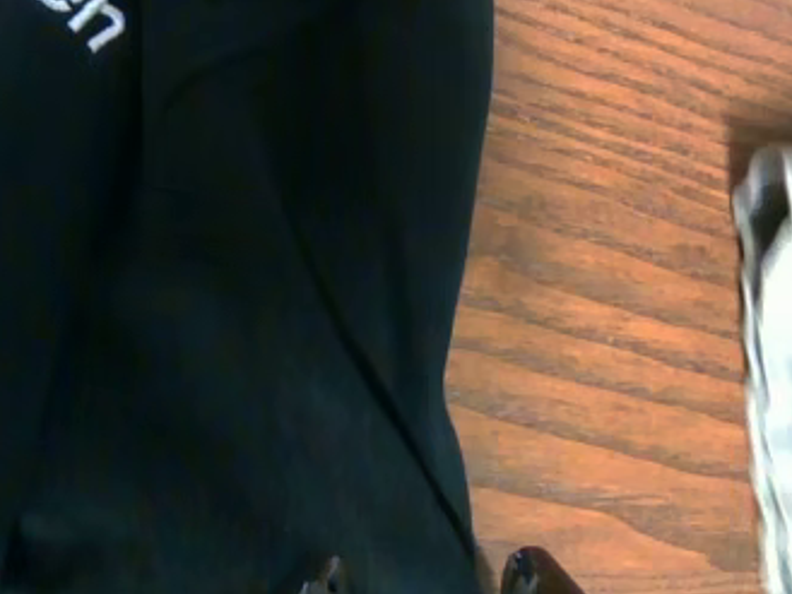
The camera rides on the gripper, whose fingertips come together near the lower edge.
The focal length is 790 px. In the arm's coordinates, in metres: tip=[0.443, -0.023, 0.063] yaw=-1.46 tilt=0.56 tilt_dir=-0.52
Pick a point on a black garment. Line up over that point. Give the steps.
Black garment: at (80, 410)
Where the gripper would land: (323, 487)
Error right in the image ≈ -0.042 m
Error up in the image ≈ 0.016 m
Image right, in the arm's axes = (cos(yaw), sin(yaw)) = (cos(-1.46), sin(-1.46)) = (0.111, -0.994)
Image up, in the arm's axes = (-sin(yaw), cos(yaw)) = (0.994, 0.111)
Move = error right * image right + error up * image up = -0.042 * (0.111, -0.994) + 0.016 * (0.994, 0.111) = (0.011, 0.044) m
Goal = tip + move = (0.443, -0.023) + (0.011, 0.044) = (0.454, 0.021) m
Length of the move = sqrt(0.011^2 + 0.044^2) = 0.045 m
Lined up to begin with (within 0.02 m)? 0.045 >= 0.02, so no
